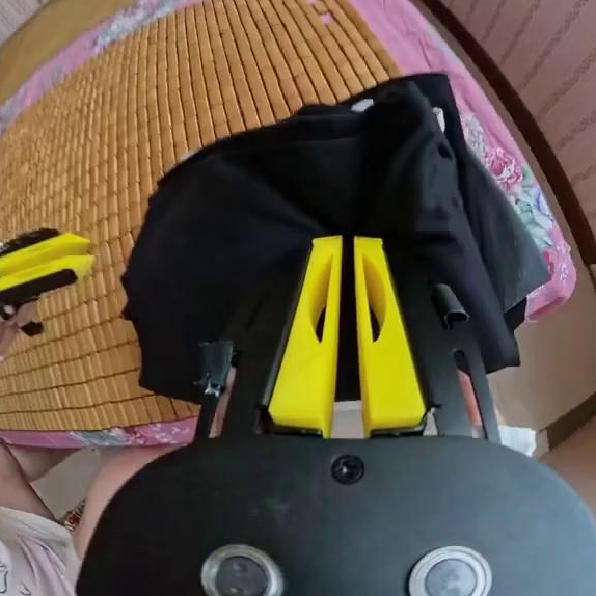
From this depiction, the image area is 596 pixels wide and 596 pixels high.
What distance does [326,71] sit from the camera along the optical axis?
35.4 centimetres

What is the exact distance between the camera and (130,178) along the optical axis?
39.3 centimetres

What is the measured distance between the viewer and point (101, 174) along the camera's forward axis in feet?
1.339

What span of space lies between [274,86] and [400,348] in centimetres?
44.4

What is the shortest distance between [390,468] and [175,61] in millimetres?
635

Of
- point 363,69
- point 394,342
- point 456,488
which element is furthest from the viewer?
point 363,69

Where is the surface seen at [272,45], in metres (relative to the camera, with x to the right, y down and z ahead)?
(-0.063, -0.421, 0.376)

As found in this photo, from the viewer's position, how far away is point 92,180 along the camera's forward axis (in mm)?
410

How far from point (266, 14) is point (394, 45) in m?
0.267

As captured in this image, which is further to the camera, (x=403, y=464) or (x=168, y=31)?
(x=168, y=31)

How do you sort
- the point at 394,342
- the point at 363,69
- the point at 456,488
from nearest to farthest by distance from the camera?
the point at 456,488
the point at 394,342
the point at 363,69

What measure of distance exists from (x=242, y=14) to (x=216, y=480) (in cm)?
68.7

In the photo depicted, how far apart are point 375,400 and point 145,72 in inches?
25.63

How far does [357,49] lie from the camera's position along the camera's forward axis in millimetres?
350

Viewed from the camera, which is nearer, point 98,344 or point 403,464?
point 403,464

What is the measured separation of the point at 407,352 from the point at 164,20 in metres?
0.788

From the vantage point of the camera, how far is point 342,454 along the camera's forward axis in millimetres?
52

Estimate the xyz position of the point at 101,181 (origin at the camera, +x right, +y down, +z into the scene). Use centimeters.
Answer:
(-33.6, -17.2, 40.7)

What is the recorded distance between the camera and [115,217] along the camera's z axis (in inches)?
15.37

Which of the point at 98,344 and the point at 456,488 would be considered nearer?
the point at 456,488

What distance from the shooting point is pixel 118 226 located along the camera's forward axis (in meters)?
0.388

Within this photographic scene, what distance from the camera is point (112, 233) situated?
0.389 metres

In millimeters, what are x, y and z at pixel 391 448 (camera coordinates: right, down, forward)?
(17, 29, 51)
